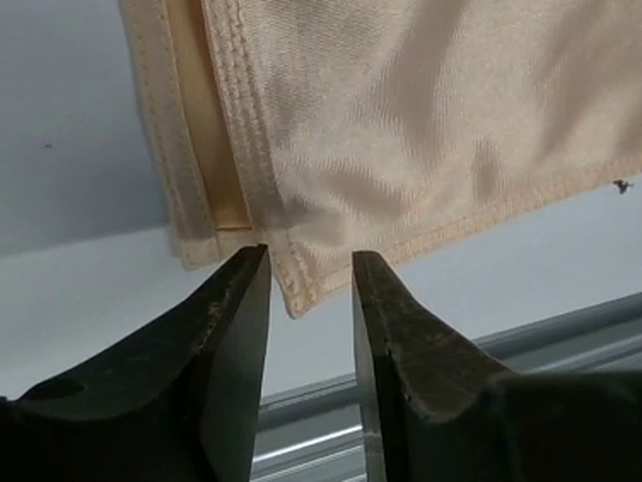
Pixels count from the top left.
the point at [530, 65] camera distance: 15.7 cm
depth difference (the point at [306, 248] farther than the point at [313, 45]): 3.2 cm
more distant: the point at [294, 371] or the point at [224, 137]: the point at [294, 371]
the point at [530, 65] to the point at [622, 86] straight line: 3.6 cm
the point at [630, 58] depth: 17.0 cm
